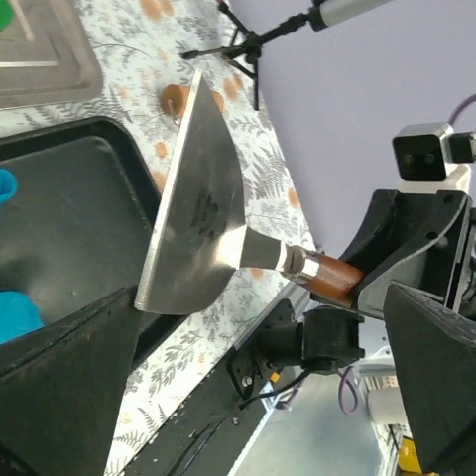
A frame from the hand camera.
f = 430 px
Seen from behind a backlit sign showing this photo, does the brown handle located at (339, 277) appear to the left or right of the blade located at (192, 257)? Left.
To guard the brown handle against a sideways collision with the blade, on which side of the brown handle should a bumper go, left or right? Left.
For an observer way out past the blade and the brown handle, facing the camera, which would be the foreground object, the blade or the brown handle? The brown handle.
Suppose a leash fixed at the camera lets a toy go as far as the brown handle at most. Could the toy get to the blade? Yes.
